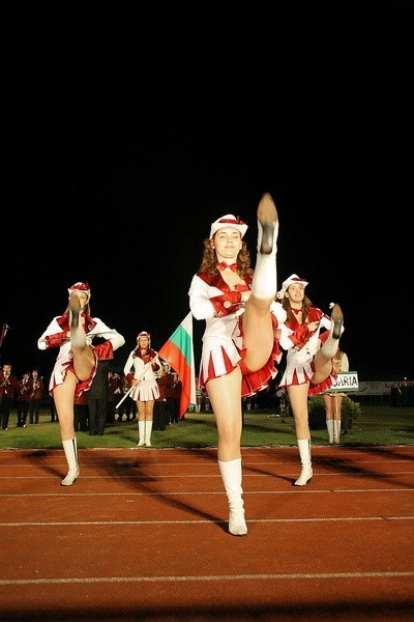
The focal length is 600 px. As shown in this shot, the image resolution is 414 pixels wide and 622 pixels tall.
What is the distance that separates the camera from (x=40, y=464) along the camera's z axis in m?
7.95

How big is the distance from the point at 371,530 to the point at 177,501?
5.93 ft

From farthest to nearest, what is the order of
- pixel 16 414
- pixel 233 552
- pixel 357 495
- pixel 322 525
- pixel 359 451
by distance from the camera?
1. pixel 16 414
2. pixel 359 451
3. pixel 357 495
4. pixel 322 525
5. pixel 233 552

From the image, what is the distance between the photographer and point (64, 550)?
3521mm

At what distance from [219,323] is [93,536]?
162 centimetres

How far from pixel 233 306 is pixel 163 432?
10.9 m

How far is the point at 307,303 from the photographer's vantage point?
666 cm

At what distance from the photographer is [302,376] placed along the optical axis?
20.1ft

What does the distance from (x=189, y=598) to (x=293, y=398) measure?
364 cm

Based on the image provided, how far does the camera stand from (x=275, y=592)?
271 cm

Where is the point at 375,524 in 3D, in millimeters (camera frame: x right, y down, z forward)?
(1152, 1457, 4141)

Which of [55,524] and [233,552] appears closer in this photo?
[233,552]

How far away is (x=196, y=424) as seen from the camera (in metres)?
17.2

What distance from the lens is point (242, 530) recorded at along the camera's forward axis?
3834mm

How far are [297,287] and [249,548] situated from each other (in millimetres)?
3467

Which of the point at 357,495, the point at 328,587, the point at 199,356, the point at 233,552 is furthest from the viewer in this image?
the point at 199,356

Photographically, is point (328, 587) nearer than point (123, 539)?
Yes

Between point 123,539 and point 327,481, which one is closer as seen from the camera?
point 123,539

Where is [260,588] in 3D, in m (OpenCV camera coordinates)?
(0.24, 1.26, 2.76)

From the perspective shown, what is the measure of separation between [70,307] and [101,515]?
5.69ft

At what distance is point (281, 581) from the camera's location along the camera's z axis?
113 inches

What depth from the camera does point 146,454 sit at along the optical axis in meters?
9.20

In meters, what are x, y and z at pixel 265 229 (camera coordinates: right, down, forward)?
(0.32, -0.44, 3.29)
